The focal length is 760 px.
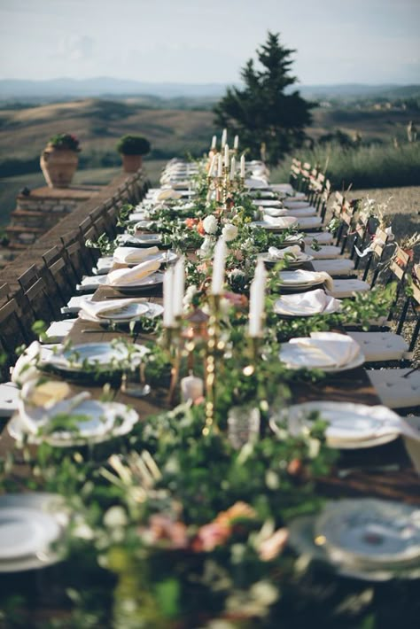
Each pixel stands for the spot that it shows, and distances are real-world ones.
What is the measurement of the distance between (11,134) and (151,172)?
43.0 ft

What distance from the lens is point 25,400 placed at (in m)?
2.79

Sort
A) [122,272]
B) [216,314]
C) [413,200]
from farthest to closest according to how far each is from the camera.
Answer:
[413,200], [122,272], [216,314]

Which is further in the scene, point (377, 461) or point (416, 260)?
point (416, 260)

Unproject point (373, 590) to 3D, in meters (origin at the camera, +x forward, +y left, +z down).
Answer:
(1.97, -0.42, 0.71)

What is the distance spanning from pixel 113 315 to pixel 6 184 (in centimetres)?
1911

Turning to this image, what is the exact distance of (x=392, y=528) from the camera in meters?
2.14

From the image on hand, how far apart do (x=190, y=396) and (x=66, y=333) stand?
2.05m

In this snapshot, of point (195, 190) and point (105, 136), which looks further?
point (105, 136)

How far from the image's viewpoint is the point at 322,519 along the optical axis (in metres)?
2.16

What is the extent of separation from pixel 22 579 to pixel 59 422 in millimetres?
594

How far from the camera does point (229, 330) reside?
3.17m

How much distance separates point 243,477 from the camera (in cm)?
204

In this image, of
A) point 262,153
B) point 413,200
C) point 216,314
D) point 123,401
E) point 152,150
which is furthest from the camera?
point 152,150

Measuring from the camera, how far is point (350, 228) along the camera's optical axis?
691 centimetres

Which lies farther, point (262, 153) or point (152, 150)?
point (152, 150)

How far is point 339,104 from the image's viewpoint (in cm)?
7219

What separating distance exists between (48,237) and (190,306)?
535cm

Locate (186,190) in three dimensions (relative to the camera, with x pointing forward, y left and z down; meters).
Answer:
(9.91, 0.31, -1.62)

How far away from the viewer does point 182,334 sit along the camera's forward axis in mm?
2896

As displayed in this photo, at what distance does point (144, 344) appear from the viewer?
12.4 feet

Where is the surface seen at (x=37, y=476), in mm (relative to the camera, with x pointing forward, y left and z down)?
(2484, 563, 528)

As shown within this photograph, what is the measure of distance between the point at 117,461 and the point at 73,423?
1.09 feet
